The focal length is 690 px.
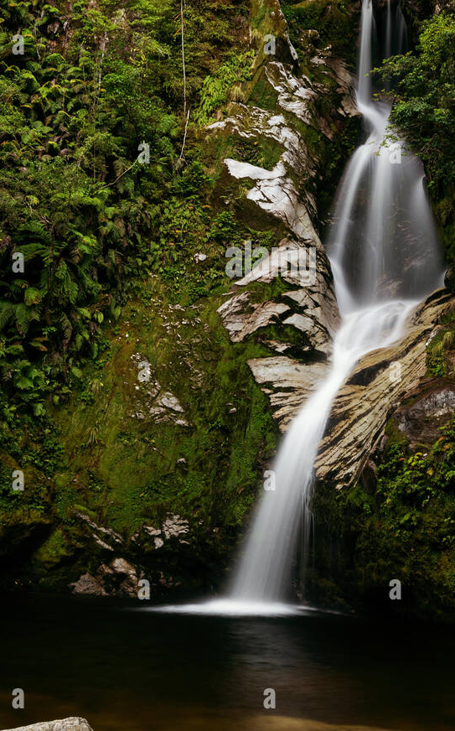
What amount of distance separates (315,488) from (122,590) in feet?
13.0

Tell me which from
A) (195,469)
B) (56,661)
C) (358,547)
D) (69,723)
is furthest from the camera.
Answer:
(195,469)

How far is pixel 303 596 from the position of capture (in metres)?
11.9

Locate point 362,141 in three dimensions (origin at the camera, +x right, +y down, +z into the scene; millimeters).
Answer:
(3807, -6330, 18730)

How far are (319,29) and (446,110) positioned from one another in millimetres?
9195

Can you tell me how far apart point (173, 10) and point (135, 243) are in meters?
7.01

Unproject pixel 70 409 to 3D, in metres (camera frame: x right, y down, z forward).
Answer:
(-3.08, 0.84, 13.95)

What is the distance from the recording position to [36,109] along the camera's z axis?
16092mm

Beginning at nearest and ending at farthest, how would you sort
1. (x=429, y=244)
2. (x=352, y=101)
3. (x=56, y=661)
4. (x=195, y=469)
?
(x=56, y=661) → (x=195, y=469) → (x=429, y=244) → (x=352, y=101)

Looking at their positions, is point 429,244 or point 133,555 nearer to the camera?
point 133,555

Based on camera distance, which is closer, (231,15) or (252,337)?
(252,337)

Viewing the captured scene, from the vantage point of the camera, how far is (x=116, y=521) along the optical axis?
43.1ft

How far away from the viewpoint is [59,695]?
7.58 m

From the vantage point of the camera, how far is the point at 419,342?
12795mm

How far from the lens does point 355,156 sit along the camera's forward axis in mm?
18102

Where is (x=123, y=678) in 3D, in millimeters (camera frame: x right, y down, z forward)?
(-1150, 3493, 8177)

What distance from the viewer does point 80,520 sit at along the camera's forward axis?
1315cm

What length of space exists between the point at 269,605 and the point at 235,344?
497 cm

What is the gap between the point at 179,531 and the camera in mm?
12951

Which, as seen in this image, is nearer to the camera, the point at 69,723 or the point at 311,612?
the point at 69,723

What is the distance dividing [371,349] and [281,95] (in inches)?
289

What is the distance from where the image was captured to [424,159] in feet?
44.7

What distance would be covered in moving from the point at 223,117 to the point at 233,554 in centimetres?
1012
